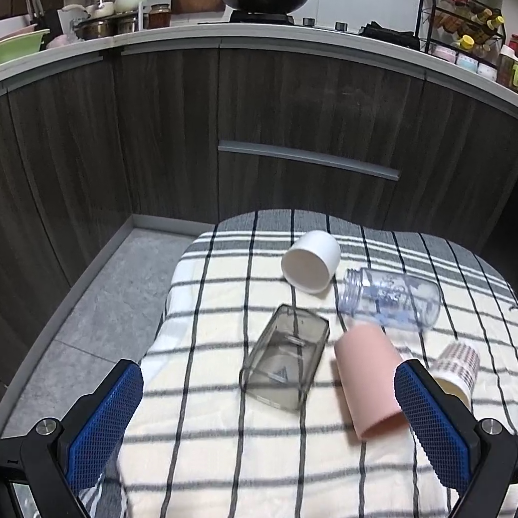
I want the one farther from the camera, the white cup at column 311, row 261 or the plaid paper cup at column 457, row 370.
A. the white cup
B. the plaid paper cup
A
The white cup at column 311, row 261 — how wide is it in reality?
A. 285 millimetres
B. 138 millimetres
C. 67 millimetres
C
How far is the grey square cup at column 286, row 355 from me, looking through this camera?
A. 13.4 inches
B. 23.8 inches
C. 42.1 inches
A
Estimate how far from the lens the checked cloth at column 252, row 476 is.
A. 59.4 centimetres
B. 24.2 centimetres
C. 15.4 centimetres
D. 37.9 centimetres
B
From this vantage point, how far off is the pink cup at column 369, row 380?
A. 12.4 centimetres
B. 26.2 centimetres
B
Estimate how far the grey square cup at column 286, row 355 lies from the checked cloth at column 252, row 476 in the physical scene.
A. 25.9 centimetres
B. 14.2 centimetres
B
